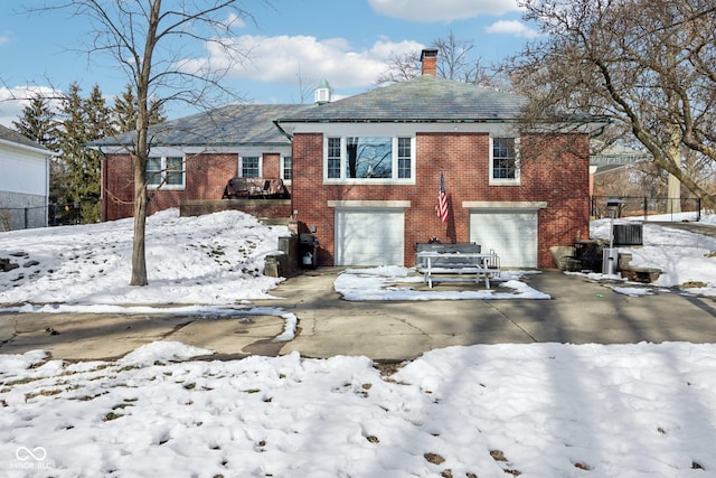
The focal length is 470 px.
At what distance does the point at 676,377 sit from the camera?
4.64 meters

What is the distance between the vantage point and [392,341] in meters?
6.32

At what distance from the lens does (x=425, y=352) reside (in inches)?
228

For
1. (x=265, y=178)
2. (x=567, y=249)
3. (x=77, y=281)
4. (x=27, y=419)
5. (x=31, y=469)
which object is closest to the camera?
(x=31, y=469)

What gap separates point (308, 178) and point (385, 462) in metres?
15.1

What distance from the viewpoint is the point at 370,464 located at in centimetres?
311

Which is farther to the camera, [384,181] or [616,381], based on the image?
[384,181]

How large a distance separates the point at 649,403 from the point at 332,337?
3832 millimetres

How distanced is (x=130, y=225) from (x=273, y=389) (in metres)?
16.6

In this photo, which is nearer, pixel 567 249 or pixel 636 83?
pixel 636 83

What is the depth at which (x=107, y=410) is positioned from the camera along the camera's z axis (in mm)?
3891

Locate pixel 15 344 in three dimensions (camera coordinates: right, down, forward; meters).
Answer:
(-4.67, 1.43, 6.36)

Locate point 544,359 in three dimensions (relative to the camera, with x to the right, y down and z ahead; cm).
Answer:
(214, 139, 536)

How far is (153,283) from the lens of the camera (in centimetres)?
1124

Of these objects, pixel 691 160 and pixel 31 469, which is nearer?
pixel 31 469

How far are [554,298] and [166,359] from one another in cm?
777

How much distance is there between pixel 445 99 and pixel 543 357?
1498 cm

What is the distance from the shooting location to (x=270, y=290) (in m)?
11.5

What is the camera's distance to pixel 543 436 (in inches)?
140

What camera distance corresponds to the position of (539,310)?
8.48 m

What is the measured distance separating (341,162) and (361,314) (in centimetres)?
1033

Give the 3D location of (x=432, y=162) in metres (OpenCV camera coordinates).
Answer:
(2.77, -2.83, 17.36)

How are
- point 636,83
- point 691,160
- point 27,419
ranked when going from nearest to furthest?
point 27,419, point 636,83, point 691,160
